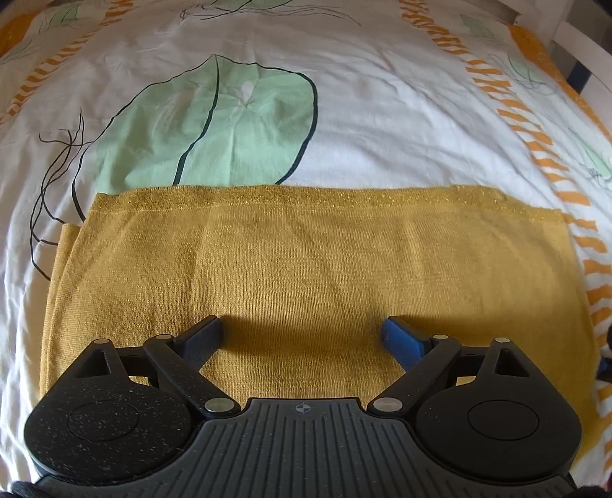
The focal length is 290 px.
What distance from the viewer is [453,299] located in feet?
0.478

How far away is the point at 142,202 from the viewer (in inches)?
6.91

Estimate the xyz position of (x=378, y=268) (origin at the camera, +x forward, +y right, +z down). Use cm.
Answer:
(15.3, 4.2, 0.7)

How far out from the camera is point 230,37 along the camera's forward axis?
0.323 metres

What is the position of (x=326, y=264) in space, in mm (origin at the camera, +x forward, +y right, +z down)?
(154, 13, 4)

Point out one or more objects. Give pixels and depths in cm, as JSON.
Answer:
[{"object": "bedsheet", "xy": [383, 126], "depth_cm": 22.6}, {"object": "folded garment", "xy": [314, 268], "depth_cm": 15.2}, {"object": "pale green leaf", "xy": [214, 126], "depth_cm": 22.3}]

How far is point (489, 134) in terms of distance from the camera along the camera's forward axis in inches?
9.92

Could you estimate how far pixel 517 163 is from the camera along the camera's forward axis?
9.17 inches

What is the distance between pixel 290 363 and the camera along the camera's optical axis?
12.9 cm

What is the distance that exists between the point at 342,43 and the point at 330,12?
18.4cm

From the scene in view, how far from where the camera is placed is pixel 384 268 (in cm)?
15.3

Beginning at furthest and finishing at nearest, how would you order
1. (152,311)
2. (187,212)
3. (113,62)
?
(113,62)
(187,212)
(152,311)

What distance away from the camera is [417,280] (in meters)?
0.150

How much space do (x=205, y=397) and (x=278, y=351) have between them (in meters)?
0.070

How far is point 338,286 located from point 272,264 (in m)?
0.037

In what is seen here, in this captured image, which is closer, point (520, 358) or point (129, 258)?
point (520, 358)

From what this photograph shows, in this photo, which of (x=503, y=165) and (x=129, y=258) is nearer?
(x=129, y=258)
